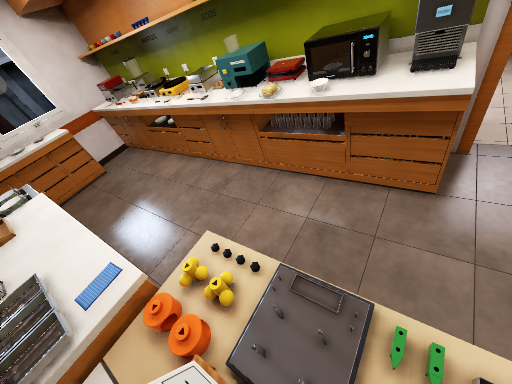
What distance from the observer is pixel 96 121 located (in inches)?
161.79

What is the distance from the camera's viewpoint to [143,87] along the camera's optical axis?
331.2 cm

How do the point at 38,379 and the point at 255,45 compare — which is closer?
the point at 38,379

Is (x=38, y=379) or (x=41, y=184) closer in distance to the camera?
(x=38, y=379)

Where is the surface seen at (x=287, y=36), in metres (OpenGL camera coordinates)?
(0.292, 1.440, -2.023)

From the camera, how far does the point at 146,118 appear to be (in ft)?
11.497

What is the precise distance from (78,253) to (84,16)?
410.6 centimetres

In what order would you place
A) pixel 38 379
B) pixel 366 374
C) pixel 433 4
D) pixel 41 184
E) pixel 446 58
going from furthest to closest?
pixel 41 184 > pixel 446 58 > pixel 433 4 > pixel 38 379 > pixel 366 374

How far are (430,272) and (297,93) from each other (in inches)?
60.20

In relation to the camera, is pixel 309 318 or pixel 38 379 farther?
pixel 38 379

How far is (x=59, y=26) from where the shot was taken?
349.7 centimetres

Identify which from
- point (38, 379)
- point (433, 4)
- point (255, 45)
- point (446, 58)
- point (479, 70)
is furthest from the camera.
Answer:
point (255, 45)

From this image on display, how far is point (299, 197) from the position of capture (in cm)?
215.7

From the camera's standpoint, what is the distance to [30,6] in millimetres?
2965

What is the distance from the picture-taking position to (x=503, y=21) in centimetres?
133.7

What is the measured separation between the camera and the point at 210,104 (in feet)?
7.291

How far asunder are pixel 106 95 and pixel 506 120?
17.764ft

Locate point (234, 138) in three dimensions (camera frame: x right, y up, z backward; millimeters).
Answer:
(-249, 620, -2531)

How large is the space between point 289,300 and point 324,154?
1.562 metres

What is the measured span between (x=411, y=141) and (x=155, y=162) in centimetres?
356.2

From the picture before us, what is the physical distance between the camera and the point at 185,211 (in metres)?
2.539

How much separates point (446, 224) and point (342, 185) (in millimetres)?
812

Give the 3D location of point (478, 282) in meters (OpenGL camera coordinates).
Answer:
(1.289, -0.524, -1.265)
